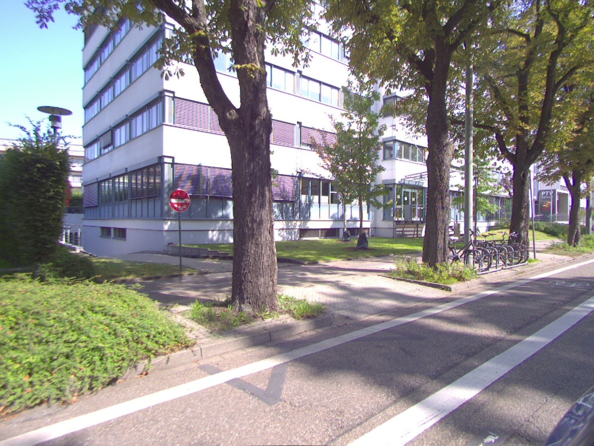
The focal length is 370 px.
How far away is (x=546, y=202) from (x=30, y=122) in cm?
5882

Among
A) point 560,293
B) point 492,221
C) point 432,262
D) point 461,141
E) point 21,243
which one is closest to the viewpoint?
point 560,293

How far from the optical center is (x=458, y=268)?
9904 millimetres

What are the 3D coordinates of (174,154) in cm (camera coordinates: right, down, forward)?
(-584, -315, 1743)

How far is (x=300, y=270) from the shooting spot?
1070cm

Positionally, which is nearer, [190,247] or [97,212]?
[190,247]

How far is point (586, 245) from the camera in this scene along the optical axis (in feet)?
61.2

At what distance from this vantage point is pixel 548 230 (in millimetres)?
33229

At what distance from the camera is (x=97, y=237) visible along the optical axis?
26.5m

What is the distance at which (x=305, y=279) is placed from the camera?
9.11 meters

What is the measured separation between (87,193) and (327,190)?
18.6m

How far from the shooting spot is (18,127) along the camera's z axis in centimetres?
830

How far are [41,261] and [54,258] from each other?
2.27 feet

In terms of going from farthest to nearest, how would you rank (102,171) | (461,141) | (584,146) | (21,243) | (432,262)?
(102,171) > (584,146) > (461,141) > (432,262) > (21,243)

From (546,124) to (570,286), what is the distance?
776 cm

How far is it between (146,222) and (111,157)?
291 inches

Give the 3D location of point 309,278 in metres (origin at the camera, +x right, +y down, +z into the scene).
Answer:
(0.31, 1.33, 9.19)

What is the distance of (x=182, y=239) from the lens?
17786 mm

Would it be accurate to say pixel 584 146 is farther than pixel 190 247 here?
Yes

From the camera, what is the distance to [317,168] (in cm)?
2369

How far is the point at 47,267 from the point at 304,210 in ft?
54.3

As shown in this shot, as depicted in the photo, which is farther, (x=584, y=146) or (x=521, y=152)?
(x=584, y=146)

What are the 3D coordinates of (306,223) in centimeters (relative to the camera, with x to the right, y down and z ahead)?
(58, 4, 2313)
